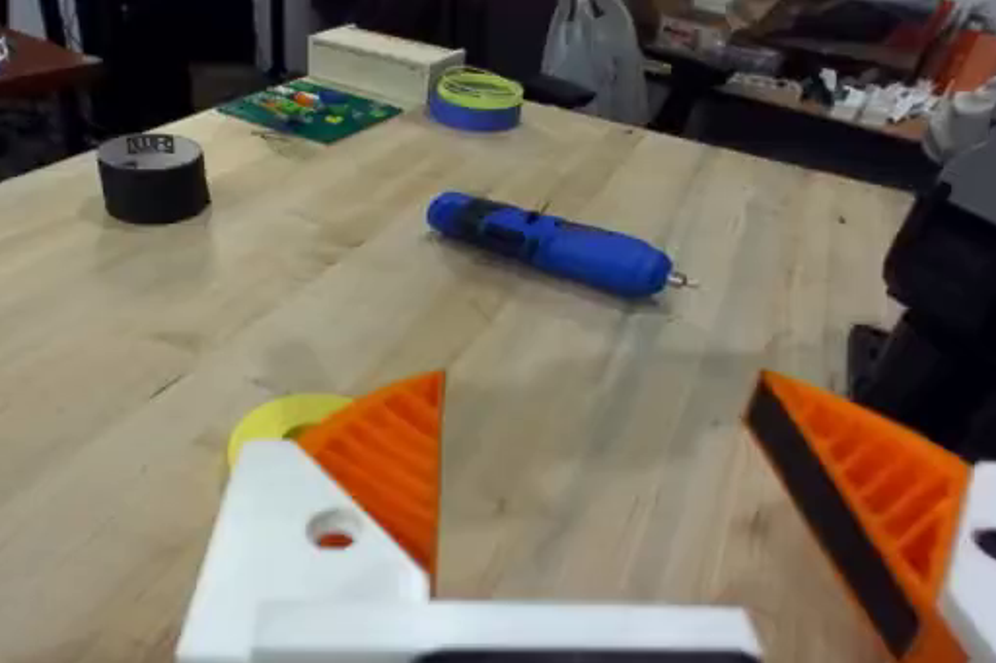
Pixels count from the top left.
Any idea how wide the black tape roll is? Roughly is fine. Write numbers in words.
Three inches.
Where along the depth axis is the black tape roll, counting from the camera? Roughly is fine. Write numbers in words.
Twenty-two inches.
